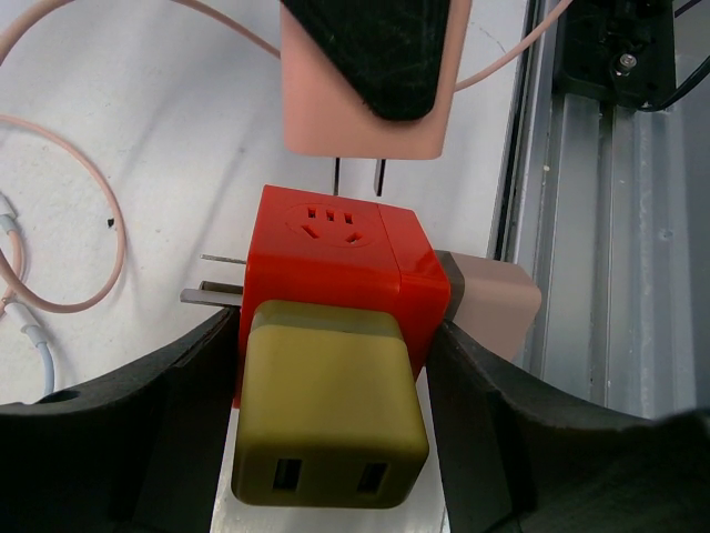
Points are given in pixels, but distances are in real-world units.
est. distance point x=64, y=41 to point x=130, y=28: 3.8 cm.
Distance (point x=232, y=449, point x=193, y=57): 22.0 cm.
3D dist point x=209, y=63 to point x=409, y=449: 24.9 cm.
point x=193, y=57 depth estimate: 25.6 cm.
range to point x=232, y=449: 17.5 cm.
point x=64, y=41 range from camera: 25.4 cm.
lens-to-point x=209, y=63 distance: 25.5 cm.
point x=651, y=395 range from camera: 19.3 cm.
